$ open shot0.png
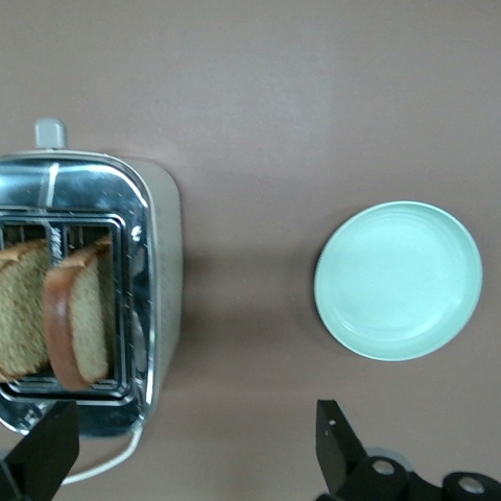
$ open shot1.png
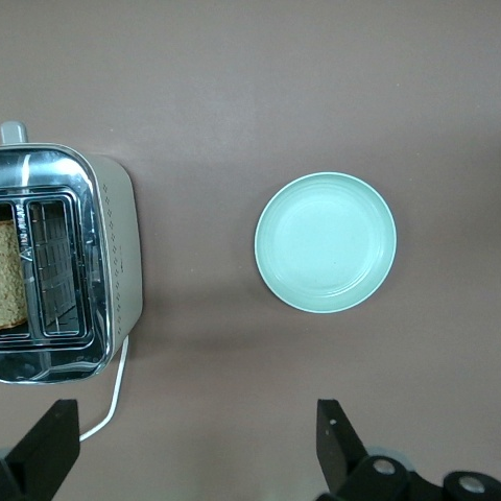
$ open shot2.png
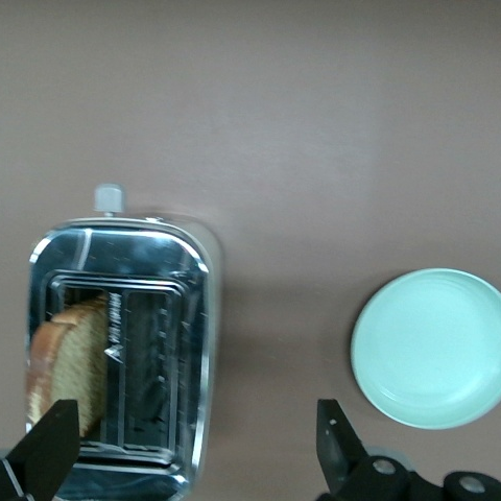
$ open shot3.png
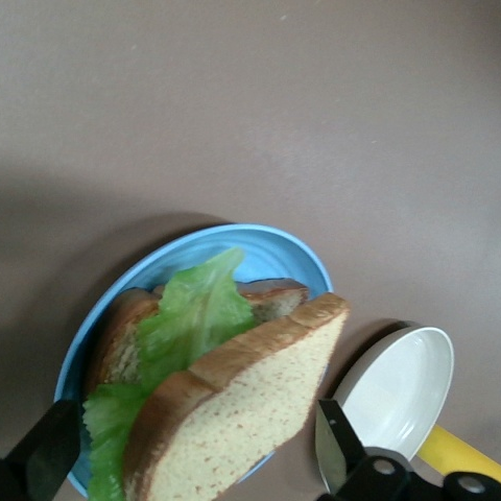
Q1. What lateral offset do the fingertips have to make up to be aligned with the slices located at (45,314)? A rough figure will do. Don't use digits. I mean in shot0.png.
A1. Left: twelve centimetres

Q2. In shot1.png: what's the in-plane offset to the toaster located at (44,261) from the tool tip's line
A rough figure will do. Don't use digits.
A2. Left: eighteen centimetres, up: three centimetres

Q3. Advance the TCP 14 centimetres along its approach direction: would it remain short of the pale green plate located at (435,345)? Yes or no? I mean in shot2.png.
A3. Yes

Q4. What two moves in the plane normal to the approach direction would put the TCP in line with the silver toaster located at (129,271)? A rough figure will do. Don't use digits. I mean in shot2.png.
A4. Left: seven centimetres, up: three centimetres

